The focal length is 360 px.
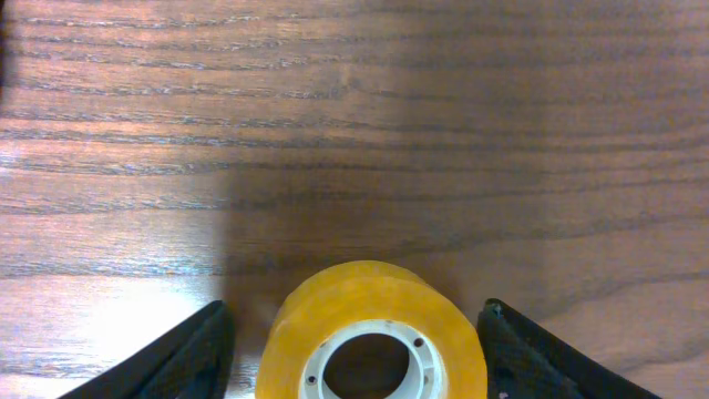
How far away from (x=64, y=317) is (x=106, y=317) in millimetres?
10

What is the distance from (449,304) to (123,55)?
4.09 inches

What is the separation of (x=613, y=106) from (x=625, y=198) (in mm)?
29

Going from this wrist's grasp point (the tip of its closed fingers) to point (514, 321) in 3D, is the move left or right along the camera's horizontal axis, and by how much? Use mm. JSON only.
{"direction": "right", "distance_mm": 36}

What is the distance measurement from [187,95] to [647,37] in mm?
138

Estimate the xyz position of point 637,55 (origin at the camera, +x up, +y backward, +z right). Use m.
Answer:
(0.044, -0.110, 0.088)

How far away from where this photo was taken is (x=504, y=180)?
0.347ft

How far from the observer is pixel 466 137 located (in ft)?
0.342

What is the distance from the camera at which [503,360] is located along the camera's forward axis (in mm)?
81

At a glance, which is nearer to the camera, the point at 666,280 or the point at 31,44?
the point at 31,44

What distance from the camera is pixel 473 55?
0.104 meters

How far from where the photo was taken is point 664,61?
4.37 inches

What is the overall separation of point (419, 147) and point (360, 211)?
0.025m

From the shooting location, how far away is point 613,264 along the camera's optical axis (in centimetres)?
11.0

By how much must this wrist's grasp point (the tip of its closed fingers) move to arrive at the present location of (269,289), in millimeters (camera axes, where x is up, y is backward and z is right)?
(10, -4, -22)

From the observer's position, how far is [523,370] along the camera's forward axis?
72 mm

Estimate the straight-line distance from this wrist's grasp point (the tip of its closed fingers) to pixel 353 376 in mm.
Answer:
17

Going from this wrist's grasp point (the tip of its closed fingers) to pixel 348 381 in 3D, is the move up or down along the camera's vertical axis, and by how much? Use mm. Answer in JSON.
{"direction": "down", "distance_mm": 17}

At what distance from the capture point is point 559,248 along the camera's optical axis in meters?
0.108

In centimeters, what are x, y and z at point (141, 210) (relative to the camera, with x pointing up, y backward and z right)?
(-0.3, -9.5, -5.6)

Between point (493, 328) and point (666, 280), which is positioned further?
point (666, 280)

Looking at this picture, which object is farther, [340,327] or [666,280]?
[666,280]

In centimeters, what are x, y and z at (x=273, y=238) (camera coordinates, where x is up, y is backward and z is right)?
(-1.1, -9.9, -2.1)

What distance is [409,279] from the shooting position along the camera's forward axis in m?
0.085

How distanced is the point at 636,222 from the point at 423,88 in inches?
3.10
